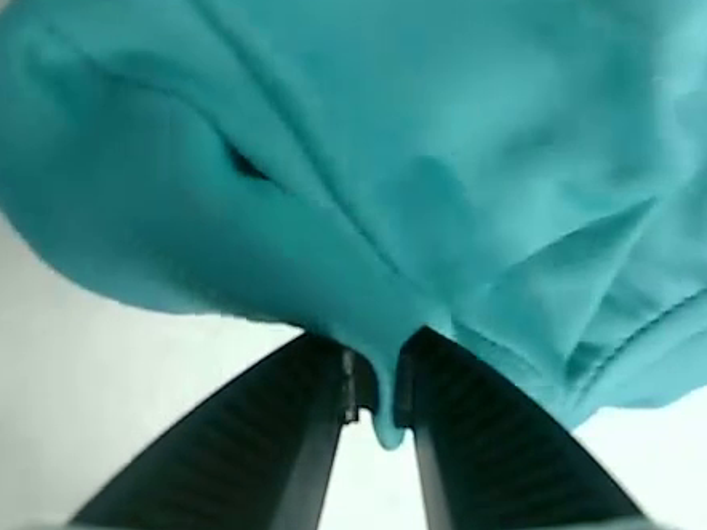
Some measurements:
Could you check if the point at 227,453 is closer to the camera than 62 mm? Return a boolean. false
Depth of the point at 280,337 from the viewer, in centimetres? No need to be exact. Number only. 19
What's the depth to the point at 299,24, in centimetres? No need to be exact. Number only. 14
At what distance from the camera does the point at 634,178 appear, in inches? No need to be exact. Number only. 6
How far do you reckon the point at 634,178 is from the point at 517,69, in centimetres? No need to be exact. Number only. 3
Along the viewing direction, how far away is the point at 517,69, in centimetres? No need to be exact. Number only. 14
